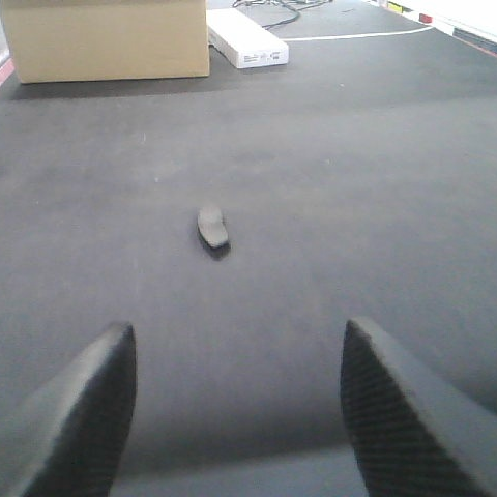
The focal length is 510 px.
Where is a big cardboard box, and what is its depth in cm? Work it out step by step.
Location: (61, 40)
Opposite edges: (8, 41), (207, 41)
Span in the image = 207 - 8 = 199 px
Actual span: about 44.4 cm
Distance = focal length * actual span / span in the image = 510 * 44.4 / 199 = 113.8 cm
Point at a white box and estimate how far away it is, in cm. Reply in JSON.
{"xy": [245, 44], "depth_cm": 133.0}
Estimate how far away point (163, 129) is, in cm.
96.0
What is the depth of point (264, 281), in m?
0.566
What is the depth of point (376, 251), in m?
0.610
